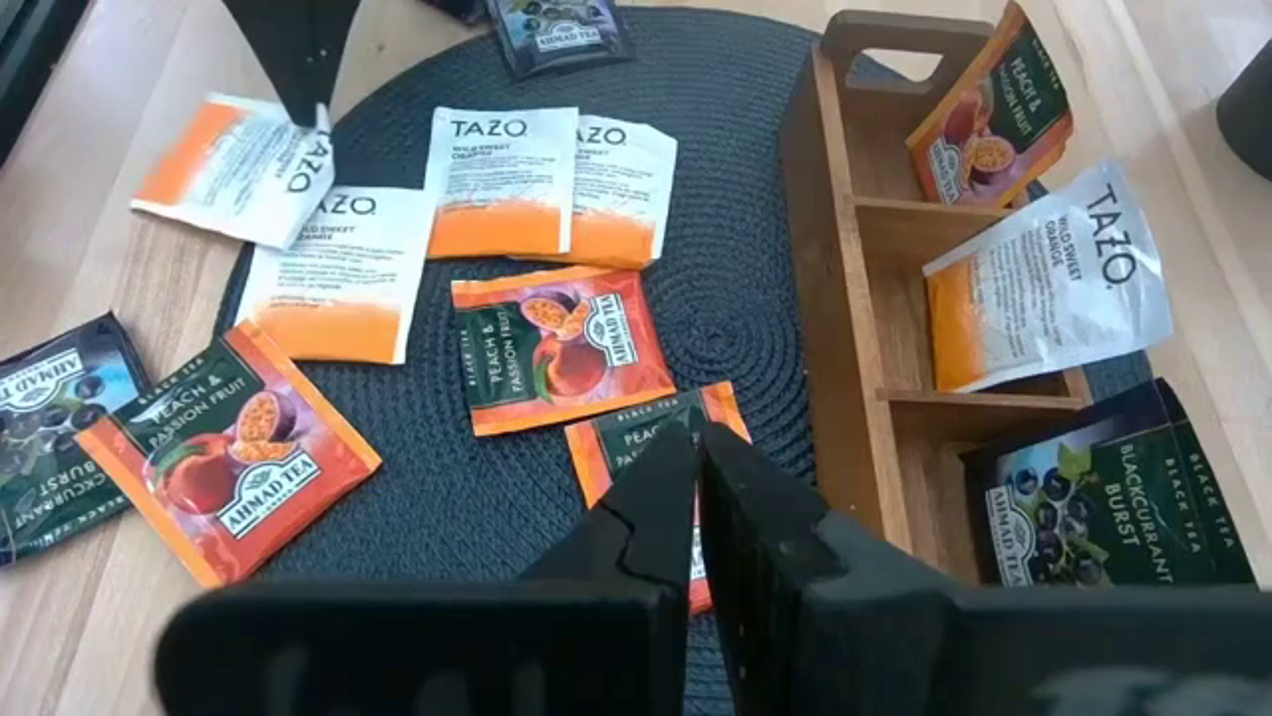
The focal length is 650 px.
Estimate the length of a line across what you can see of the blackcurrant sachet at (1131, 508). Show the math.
Physical size ~ 7.9 cm
Endpoints: (978, 569), (1215, 475)
Size in pixels = sqrt((1215 - 978)**2 + (569 - 475)**2) = 255 px
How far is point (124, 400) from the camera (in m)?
0.227
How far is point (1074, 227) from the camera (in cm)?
21.0
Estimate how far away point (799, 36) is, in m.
0.342
